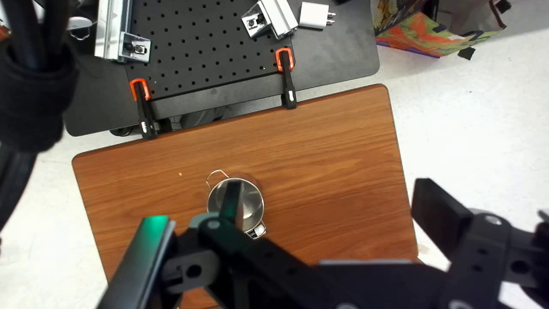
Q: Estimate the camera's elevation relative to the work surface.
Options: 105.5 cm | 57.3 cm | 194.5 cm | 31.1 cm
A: 57.3 cm
